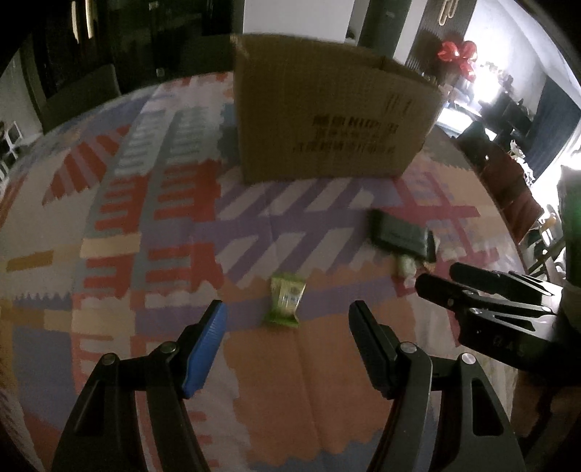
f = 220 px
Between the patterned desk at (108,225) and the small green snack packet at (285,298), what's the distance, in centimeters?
23

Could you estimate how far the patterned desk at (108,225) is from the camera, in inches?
8

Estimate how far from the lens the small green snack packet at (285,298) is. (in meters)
0.18

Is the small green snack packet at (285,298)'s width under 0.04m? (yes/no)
Yes.

